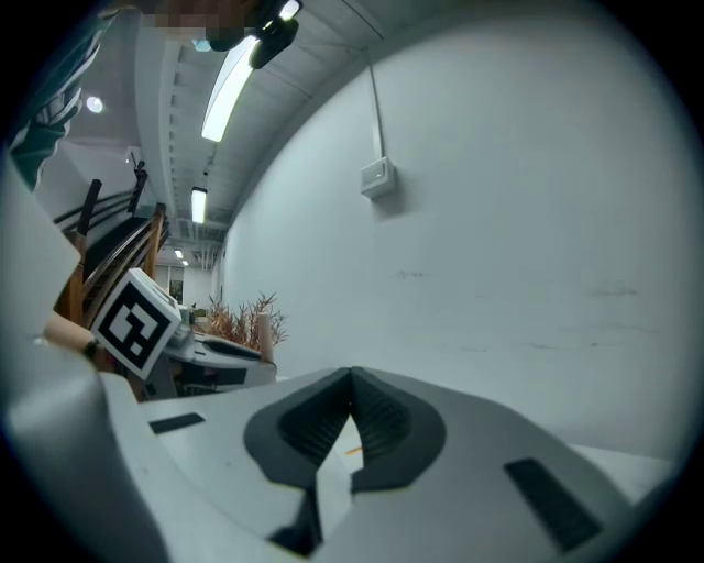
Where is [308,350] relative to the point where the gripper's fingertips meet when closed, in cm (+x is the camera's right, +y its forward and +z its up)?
(-16.1, 50.2, -19.7)

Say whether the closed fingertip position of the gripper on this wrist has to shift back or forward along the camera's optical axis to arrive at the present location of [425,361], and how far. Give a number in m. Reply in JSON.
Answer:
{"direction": "forward", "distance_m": 0.215}

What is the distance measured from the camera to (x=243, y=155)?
143.9 centimetres

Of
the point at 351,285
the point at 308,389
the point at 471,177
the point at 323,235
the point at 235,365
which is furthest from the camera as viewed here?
the point at 323,235

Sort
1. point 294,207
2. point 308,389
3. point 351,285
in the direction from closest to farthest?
point 308,389, point 351,285, point 294,207

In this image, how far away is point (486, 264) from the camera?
0.255 m

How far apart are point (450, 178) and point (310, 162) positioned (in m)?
0.694

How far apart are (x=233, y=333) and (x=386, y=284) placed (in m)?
0.353

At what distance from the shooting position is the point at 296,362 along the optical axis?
2.209 feet

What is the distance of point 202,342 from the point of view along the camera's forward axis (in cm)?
14.9

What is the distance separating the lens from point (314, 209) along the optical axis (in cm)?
63.7

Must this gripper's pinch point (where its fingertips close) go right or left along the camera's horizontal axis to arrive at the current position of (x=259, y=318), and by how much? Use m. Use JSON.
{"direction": "left", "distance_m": 0.108}

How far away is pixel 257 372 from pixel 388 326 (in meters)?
0.301

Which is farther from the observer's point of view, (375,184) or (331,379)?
(375,184)

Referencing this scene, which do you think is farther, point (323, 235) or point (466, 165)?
point (323, 235)

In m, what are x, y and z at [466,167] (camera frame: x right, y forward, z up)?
(0.246, 0.269, 0.254)

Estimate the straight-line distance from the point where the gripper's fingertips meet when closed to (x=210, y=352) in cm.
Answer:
14.2

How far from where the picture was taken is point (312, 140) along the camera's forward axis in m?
0.717

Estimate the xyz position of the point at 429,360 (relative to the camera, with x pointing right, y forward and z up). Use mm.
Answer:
(164, 316, -157)

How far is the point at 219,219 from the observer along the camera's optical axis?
104.02 inches

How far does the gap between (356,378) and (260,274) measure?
116.0 cm

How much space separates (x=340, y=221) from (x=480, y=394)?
1.910 feet

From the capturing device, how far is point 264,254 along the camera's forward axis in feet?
3.324

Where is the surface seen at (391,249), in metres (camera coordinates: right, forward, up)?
(0.096, 0.395, 0.090)

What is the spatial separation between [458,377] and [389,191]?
0.463 m

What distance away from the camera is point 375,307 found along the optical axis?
1.370 feet
